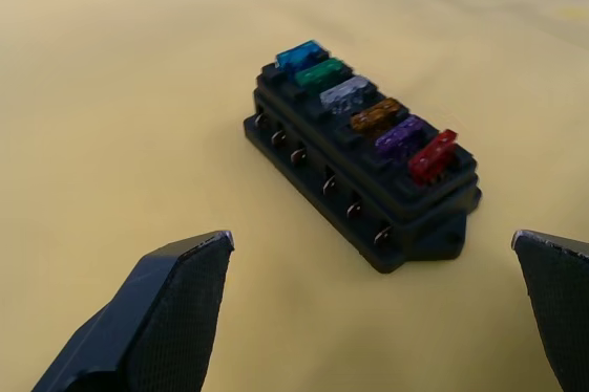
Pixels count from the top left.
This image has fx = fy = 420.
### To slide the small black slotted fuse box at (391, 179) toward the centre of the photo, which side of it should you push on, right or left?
right

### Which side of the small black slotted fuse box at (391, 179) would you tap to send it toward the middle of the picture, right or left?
right

